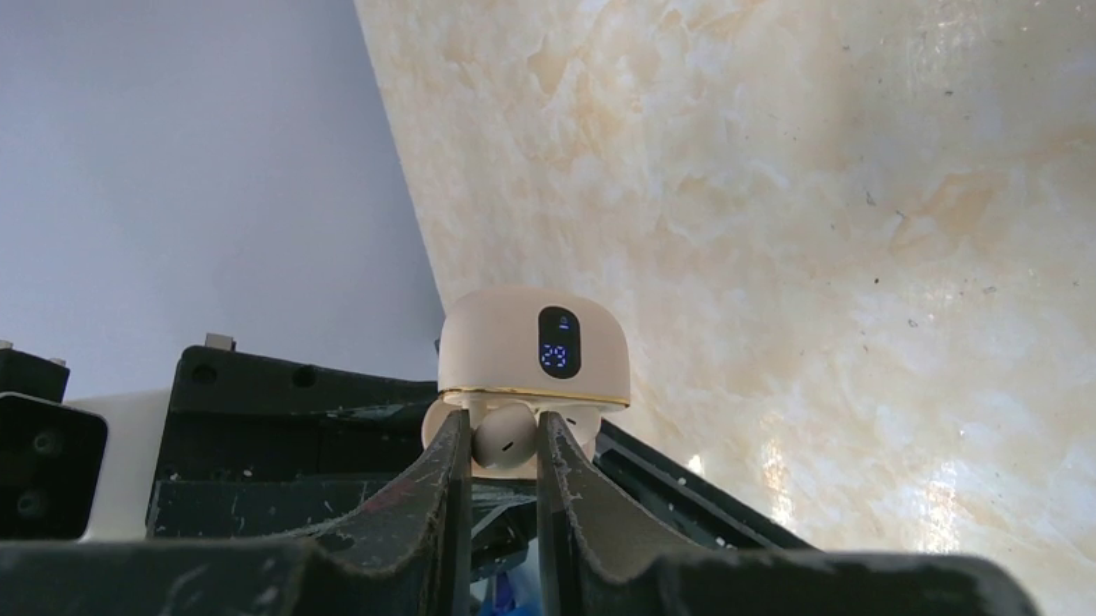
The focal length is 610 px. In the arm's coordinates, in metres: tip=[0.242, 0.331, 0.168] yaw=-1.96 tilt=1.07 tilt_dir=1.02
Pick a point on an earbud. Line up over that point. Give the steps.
Earbud: at (501, 441)
Spot straight below the gripper: (589, 388)
Gap right in the image ≈ 0.006 m, after correcting for the viewing angle (in raw pixels, the point is left of the landing spot)
Gap up in the image ≈ 0.001 m
Image right, in the arm's axes = (cos(yaw), sin(yaw)) = (cos(-1.96), sin(-1.96)) = (-0.379, -0.925)
Image up, in the arm's axes = (-sin(yaw), cos(yaw)) = (0.925, -0.379)
Move = gap right · image right + gap up · image up = 0.006 · (-0.379, -0.925) + 0.001 · (0.925, -0.379) = (-0.001, -0.006) m
Target = tip + move = (0.242, 0.331) + (-0.001, -0.006) = (0.241, 0.325) m
Distance to move = √((-0.001)² + (-0.006)²) = 0.006 m
Lined up before moving (within 0.02 m)? 0.006 < 0.02, so yes
